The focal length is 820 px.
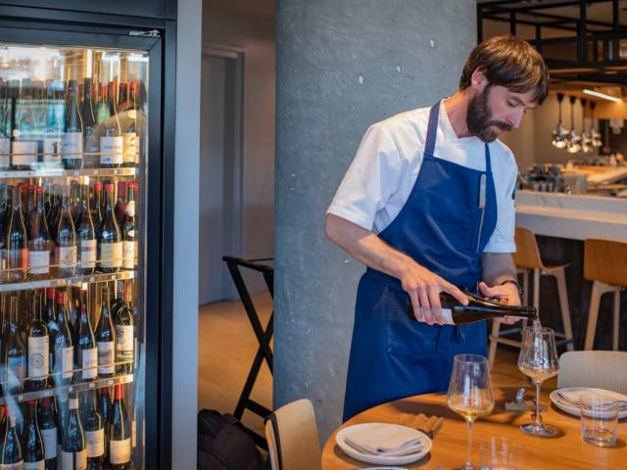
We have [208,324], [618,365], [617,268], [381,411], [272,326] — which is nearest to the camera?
[381,411]

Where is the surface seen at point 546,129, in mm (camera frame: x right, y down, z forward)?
(3970, -1797, 14015)

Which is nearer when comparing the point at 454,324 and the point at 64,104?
the point at 454,324

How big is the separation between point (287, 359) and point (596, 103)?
11792mm

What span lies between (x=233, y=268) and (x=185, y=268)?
1.14m

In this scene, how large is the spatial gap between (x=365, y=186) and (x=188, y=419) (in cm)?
138

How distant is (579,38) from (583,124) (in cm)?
754

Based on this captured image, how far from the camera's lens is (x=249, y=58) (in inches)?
312

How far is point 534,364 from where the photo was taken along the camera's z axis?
187cm

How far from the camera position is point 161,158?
115 inches

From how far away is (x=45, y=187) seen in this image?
2967 millimetres

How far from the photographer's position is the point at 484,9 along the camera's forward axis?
24.3ft

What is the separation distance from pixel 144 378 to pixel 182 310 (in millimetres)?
281

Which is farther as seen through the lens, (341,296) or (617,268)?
(617,268)

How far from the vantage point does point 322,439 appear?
11.0 feet

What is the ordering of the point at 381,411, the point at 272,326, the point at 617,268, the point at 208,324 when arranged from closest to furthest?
the point at 381,411, the point at 272,326, the point at 617,268, the point at 208,324

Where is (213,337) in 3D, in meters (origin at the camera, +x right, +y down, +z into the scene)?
(-0.80, 0.82, 6.55)

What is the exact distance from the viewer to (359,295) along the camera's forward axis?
230cm

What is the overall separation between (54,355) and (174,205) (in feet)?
2.27

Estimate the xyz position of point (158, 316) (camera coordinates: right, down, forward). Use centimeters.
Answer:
(-56, 30, 297)

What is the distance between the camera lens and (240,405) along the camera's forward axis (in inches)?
165

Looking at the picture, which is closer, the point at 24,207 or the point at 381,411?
the point at 381,411

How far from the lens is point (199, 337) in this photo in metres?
6.55
